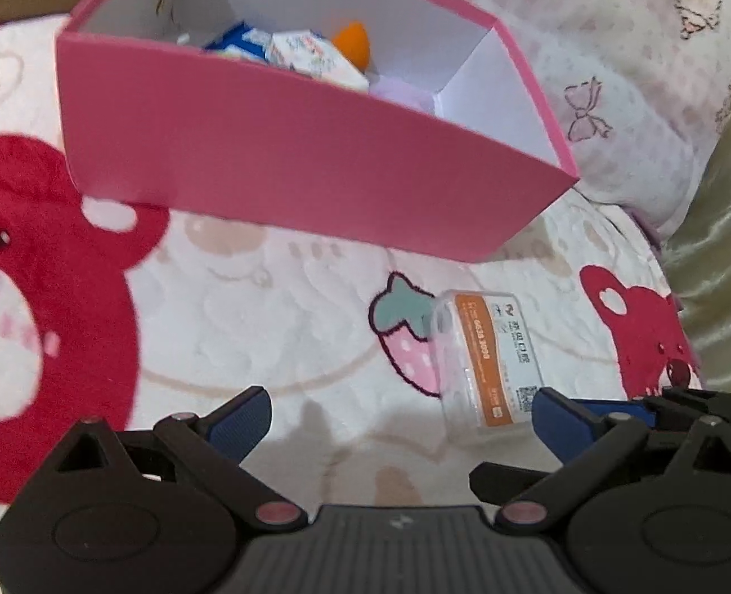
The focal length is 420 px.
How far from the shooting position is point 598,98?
35.1 centimetres

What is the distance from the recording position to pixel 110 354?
0.568 ft

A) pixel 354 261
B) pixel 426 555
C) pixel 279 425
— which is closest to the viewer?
pixel 426 555

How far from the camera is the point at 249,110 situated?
0.165 meters

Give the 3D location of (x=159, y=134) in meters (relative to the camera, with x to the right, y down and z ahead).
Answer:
(-0.098, -0.075, 0.171)

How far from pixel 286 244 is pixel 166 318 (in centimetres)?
8.4

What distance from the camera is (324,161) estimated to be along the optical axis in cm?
20.0

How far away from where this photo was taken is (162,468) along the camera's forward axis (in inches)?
3.36

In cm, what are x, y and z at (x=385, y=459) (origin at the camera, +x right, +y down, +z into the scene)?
(0.9, 8.3, 20.4)

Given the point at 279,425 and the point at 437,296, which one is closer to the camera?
the point at 279,425

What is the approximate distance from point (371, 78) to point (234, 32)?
132 millimetres

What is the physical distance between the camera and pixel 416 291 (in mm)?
266

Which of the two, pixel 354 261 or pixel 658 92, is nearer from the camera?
pixel 354 261

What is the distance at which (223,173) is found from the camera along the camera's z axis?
0.201 meters

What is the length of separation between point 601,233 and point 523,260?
0.497 ft

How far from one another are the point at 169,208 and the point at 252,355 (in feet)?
0.327

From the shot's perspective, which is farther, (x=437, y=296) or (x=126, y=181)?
(x=437, y=296)

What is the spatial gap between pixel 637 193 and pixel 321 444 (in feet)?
1.461

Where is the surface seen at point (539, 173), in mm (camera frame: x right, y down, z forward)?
(95, -69, 211)

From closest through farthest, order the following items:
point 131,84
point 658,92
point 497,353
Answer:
point 131,84 → point 497,353 → point 658,92

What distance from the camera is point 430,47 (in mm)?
334

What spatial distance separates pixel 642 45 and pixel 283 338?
45.5 centimetres

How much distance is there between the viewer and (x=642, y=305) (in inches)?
14.38
